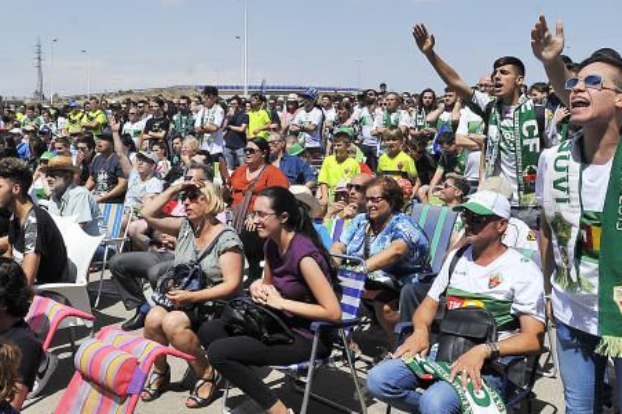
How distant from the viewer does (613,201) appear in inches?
115

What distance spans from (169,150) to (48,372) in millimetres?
10307

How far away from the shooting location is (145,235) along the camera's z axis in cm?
786

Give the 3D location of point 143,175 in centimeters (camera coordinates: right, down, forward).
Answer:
(-188, -35, 875)

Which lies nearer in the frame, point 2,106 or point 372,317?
point 372,317

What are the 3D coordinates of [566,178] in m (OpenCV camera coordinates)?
(0.95, -0.12, 3.10)

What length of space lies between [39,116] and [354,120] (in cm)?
1146

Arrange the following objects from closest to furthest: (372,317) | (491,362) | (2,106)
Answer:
1. (491,362)
2. (372,317)
3. (2,106)

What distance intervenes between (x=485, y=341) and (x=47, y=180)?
5061 millimetres

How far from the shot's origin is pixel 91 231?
6.80 meters

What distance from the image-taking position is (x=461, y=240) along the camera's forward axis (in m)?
4.27

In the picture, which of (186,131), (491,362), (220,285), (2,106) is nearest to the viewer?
(491,362)

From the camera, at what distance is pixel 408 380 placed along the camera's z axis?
3.87m

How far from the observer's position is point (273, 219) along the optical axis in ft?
14.9

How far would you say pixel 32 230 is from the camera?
525 cm

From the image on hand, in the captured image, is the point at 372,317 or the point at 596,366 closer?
the point at 596,366

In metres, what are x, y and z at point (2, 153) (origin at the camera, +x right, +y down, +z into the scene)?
(-3.96, -0.68, 9.77)

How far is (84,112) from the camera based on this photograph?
1966 cm

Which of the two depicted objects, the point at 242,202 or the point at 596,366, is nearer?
the point at 596,366

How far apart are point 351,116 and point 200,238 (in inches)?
503

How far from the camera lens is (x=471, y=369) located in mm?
3704

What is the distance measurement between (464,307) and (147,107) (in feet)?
51.8

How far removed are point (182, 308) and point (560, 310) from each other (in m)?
2.37
